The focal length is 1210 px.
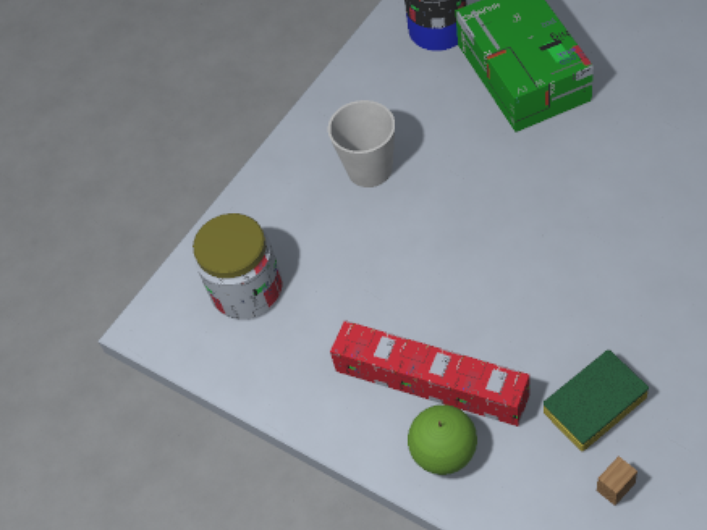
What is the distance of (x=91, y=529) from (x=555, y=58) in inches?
40.01

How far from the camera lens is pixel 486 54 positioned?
1.40 meters

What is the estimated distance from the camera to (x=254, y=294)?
50.41 inches

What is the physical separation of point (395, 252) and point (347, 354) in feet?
0.53

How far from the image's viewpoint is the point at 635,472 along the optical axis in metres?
1.13

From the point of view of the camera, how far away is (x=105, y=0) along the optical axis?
2468 mm

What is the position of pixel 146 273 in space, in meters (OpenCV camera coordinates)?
(-0.350, 0.015, 2.104)

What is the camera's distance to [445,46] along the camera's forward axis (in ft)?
4.87

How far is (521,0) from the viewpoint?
143.4 cm

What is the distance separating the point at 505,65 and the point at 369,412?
437 millimetres

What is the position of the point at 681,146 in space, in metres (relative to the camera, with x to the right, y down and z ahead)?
(0.380, -0.138, 1.368)

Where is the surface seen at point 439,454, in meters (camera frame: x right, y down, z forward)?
(0.081, 0.181, 1.149)

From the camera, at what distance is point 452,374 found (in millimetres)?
1201

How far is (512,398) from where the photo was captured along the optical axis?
117.8cm

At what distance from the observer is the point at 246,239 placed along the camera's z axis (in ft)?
4.12
